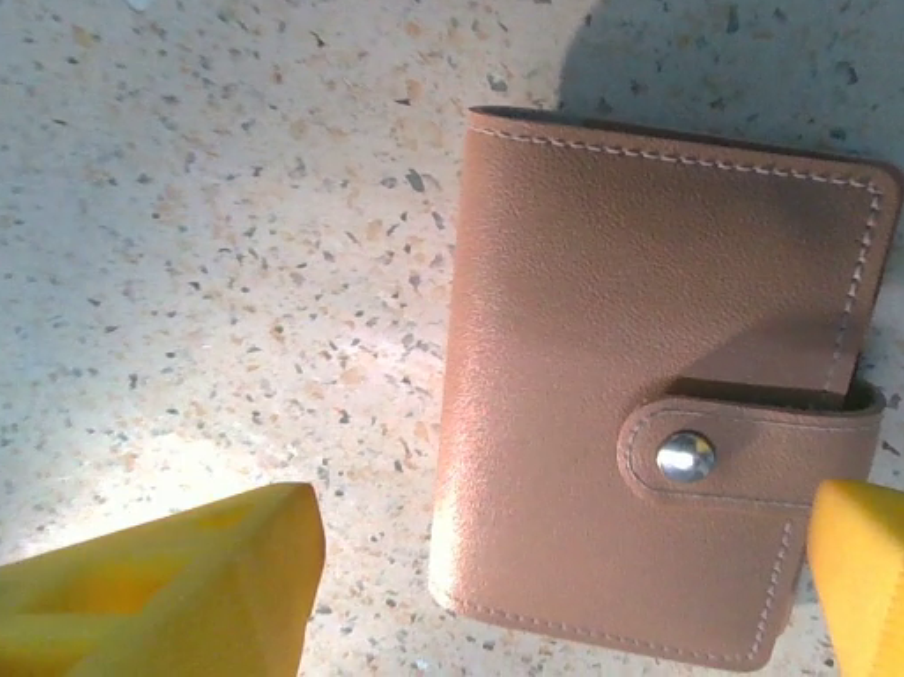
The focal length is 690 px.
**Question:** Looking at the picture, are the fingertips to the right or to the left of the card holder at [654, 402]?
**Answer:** left

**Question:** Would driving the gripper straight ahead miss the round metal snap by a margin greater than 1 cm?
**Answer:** yes

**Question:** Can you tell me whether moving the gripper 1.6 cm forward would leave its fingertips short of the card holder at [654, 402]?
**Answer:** yes

